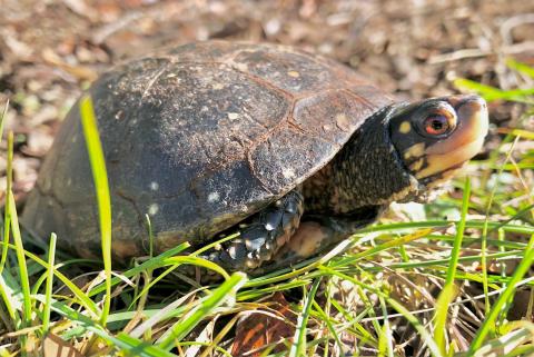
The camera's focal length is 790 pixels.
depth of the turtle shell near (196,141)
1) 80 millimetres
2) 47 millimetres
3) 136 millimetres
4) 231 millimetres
4
